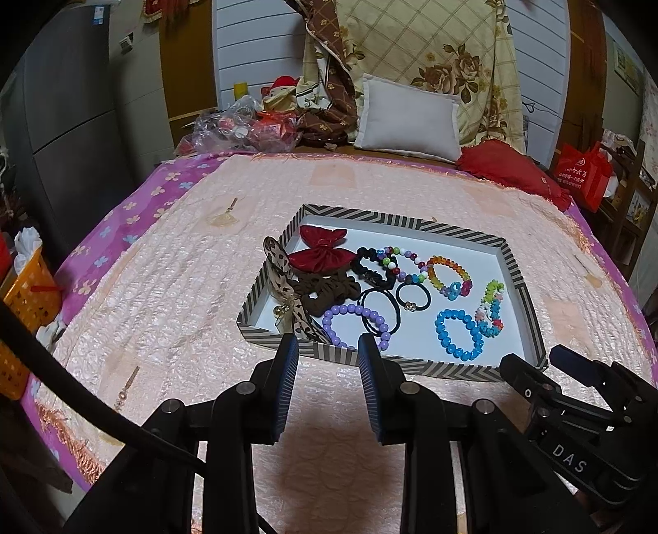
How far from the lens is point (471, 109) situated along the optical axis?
0.762 m

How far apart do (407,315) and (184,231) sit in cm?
39.1

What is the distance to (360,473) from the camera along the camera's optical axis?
16.1cm

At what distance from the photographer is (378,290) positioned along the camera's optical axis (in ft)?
0.980

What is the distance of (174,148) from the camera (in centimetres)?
111.9

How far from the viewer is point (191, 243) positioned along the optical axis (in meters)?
0.374

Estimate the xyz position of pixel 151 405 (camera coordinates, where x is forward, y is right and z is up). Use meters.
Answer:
(0.187, -0.184, -0.134)

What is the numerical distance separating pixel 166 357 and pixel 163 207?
0.393 metres

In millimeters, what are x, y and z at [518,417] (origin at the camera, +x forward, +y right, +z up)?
(176, 196, -147)

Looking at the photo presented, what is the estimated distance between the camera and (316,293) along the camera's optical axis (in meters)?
0.273

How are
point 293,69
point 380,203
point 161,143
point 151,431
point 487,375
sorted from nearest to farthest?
point 151,431 → point 487,375 → point 380,203 → point 293,69 → point 161,143

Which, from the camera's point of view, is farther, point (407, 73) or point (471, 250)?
point (407, 73)

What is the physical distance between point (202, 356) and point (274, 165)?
51.3 cm

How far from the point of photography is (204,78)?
32.88 inches

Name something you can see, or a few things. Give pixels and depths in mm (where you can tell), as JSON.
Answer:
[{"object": "white pillow", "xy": [407, 119], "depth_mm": 776}, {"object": "pink quilted cover", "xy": [185, 287], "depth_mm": 305}, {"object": "purple bead bracelet", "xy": [356, 325]}, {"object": "blue bead bracelet", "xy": [458, 334]}, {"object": "shallow striped box", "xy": [411, 366], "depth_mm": 207}, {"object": "brown scrunchie", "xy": [329, 289], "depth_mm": 270}]

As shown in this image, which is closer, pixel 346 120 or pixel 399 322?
pixel 399 322

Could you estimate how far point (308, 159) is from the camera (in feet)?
2.052

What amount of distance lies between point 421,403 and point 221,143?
0.908 metres
